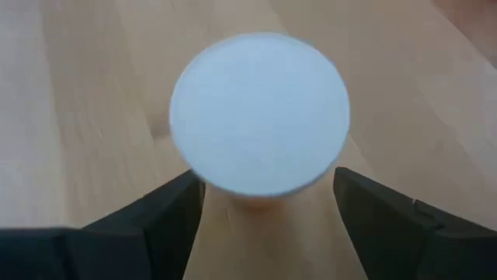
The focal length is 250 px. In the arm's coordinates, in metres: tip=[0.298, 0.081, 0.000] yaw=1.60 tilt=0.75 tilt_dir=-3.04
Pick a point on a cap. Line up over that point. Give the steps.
Cap: at (260, 113)
Going straight down, the gripper lands at: (272, 182)
Offset right in the picture ≈ -0.004 m
Offset up in the picture ≈ 0.009 m
Picture right, in the arm's axes = (cos(yaw), sin(yaw)) = (cos(1.60), sin(1.60)) = (-0.029, 1.000)
Picture up, in the arm's axes = (-sin(yaw), cos(yaw)) = (-1.000, -0.029)
Move = offset right × picture right + offset up × picture up = -0.004 × (-0.029, 1.000) + 0.009 × (-1.000, -0.029) = (-0.009, -0.004) m
New position = tip + move = (0.298, 0.081) + (-0.009, -0.004) = (0.289, 0.077) m
Length of the move = √((-0.009)² + (-0.004)²) = 0.010 m
Lined up already (within 0.02 m)? 0.010 < 0.02, so yes
